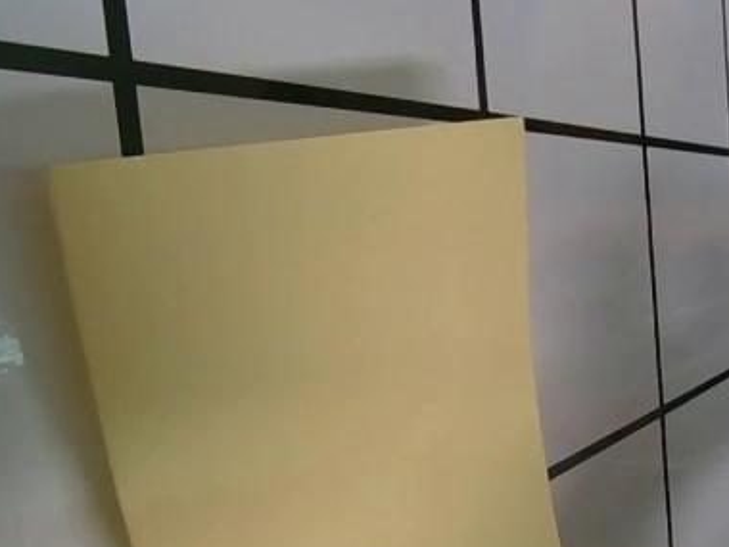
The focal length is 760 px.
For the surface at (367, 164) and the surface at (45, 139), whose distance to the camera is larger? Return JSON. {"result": "surface at (367, 164)"}
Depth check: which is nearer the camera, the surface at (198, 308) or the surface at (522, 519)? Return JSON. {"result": "surface at (198, 308)"}
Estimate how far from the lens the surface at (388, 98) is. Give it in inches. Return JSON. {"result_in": 6.8}
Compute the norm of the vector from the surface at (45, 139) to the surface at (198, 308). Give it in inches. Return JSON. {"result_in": 1.4}
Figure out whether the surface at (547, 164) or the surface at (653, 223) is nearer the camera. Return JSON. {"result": "surface at (547, 164)"}
